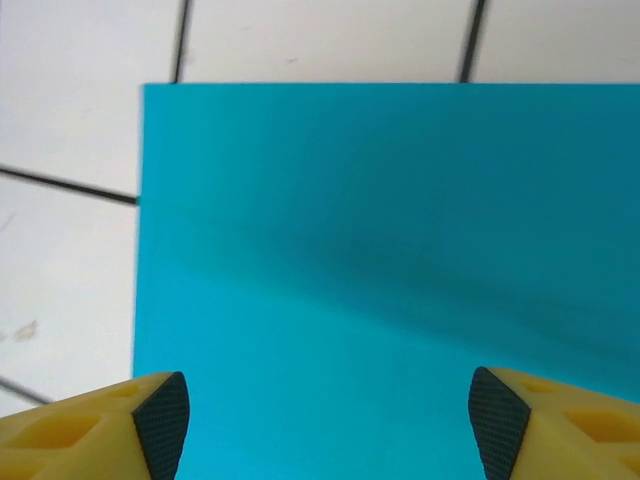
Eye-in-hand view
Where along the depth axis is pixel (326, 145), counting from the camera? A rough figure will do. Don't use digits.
thirteen centimetres
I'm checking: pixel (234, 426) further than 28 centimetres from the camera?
no
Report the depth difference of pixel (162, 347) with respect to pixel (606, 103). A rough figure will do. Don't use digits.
five centimetres
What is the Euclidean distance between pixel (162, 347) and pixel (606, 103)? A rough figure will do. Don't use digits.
seventeen centimetres
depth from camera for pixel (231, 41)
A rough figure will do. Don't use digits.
fourteen centimetres
